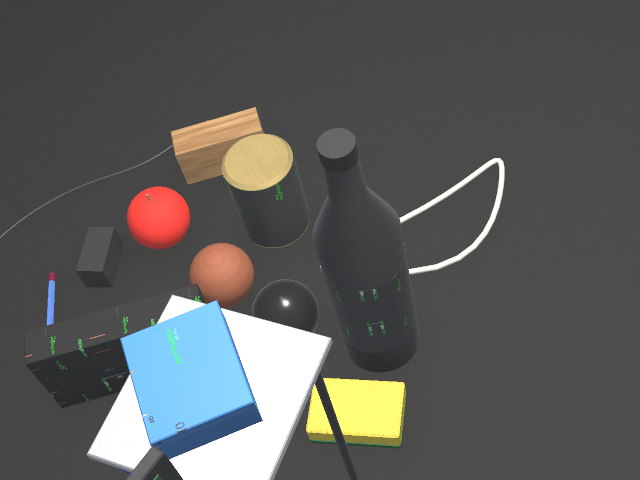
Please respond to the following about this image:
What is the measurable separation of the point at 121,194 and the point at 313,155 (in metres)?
0.227

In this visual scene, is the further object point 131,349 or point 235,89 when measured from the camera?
point 235,89

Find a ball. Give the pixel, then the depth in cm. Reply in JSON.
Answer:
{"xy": [222, 274], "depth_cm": 101.5}

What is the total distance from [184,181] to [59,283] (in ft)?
0.598

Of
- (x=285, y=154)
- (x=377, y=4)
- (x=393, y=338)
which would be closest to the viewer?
(x=393, y=338)

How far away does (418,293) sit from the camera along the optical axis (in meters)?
1.036

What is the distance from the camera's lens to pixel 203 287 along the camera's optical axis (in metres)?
1.020

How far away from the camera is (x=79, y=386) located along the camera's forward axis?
1001 millimetres

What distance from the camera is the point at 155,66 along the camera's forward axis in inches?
50.88

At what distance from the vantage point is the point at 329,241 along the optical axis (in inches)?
32.99

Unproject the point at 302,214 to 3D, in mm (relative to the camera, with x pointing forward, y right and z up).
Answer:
(1079, -19, 27)

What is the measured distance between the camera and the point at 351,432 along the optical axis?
3.056 feet

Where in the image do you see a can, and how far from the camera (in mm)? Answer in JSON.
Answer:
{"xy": [266, 190], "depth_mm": 1013}

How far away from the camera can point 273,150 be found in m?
1.031

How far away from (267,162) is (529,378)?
1.090 ft

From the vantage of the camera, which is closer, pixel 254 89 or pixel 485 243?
pixel 485 243

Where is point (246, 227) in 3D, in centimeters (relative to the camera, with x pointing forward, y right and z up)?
(108.3, -7.8, 1.3)

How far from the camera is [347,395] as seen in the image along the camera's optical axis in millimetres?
953

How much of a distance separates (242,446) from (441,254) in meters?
0.470
